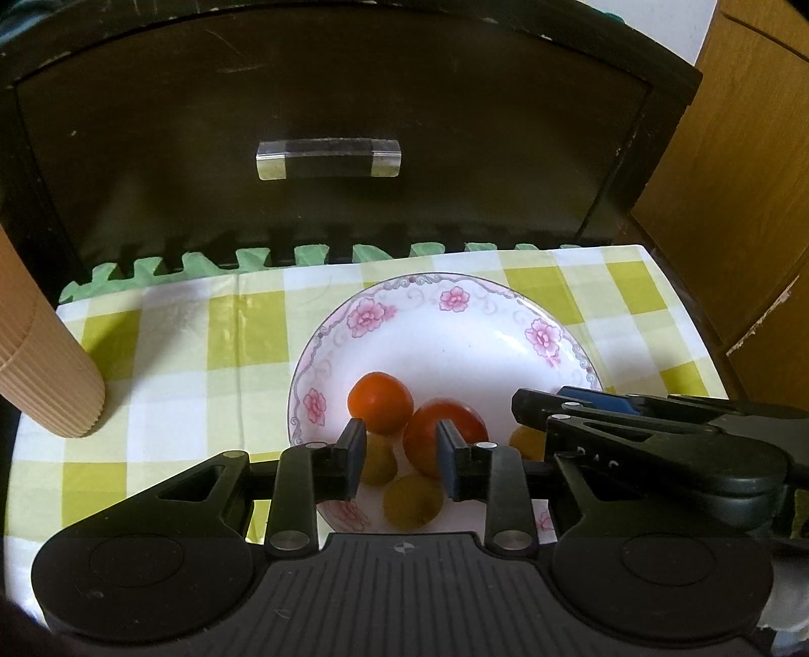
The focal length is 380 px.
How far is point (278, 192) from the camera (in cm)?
23.9
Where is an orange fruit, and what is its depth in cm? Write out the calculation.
Pixel: (379, 401)
Edges: (356, 382), (405, 424)
Size in pixels = √((405 - 356)² + (424 - 382)²) = 65 px
Actual size ≈ 3.3 cm
Distance = focal length × actual size / size in pixels = 380 × 3.3 / 65 = 19.3 cm
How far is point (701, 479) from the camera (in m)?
0.063
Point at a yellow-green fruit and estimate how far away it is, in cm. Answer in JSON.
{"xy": [412, 501], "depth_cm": 17.1}
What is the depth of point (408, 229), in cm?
29.0
